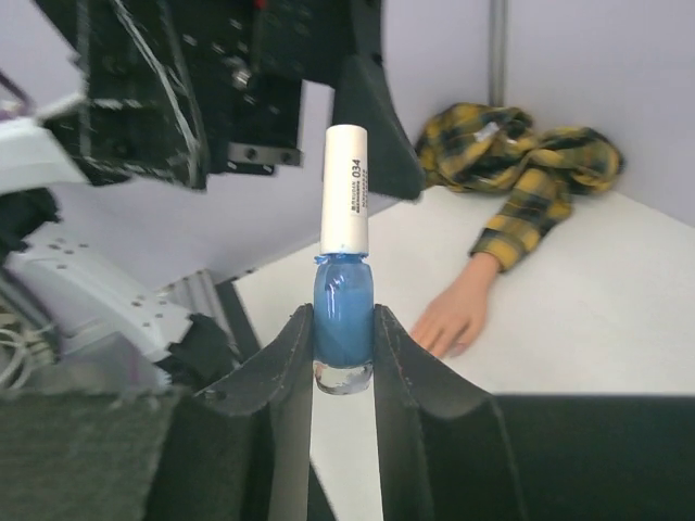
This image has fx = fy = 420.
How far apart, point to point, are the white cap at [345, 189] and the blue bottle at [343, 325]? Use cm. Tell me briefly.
Close to 4.5 centimeters.

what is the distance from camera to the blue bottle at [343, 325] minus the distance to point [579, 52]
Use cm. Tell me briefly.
My estimate is -59.4 centimeters.

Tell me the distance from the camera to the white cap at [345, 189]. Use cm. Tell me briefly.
Estimated at 14.1 centimeters.

